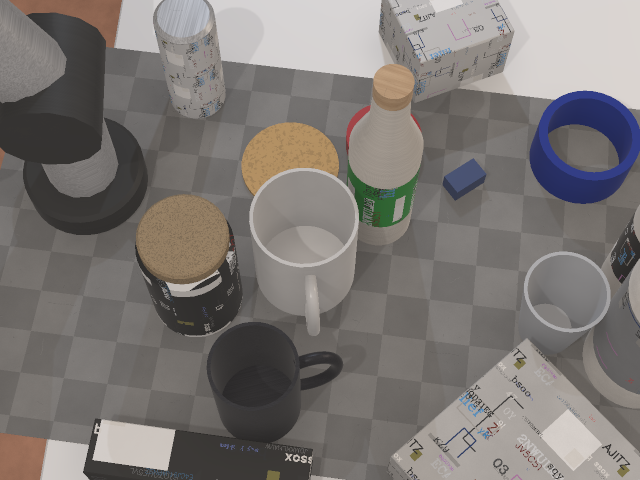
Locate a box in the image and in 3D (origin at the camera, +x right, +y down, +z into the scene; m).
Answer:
[446,41], at (0.115, -0.181, 1.012)

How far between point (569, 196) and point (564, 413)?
0.735 feet

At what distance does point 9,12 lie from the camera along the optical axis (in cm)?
79.1

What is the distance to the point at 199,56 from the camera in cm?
96.3

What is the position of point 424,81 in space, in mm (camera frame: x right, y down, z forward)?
(97, -148, 1037)

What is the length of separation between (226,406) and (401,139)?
0.245m

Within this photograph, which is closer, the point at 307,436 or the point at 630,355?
the point at 630,355

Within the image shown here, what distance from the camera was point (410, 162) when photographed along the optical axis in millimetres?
880

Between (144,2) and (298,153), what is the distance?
23.3cm

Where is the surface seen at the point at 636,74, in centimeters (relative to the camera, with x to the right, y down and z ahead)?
(30.8, -16.1, 108.3)

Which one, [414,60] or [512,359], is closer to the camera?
[512,359]

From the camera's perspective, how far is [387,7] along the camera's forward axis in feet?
3.416

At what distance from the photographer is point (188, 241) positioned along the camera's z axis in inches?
33.87

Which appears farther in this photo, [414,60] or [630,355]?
[414,60]

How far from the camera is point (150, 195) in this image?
102.8 centimetres

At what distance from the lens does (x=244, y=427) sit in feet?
2.909

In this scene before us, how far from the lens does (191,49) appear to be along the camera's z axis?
0.950m

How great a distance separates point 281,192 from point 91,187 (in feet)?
0.567

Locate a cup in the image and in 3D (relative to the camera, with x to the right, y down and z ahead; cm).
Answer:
[562,300], at (21.1, 5.3, 96.9)
